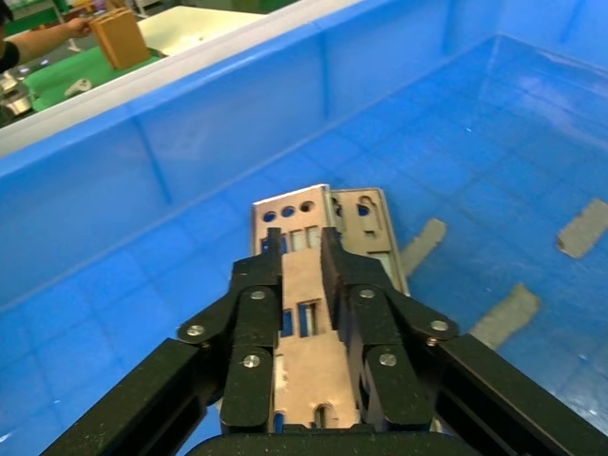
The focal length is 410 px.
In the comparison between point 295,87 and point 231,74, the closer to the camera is point 231,74.
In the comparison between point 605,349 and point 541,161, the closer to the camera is point 605,349.
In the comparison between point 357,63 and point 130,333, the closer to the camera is point 130,333.
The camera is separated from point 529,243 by 22.4 cm.
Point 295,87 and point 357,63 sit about 5.3 cm from each other.
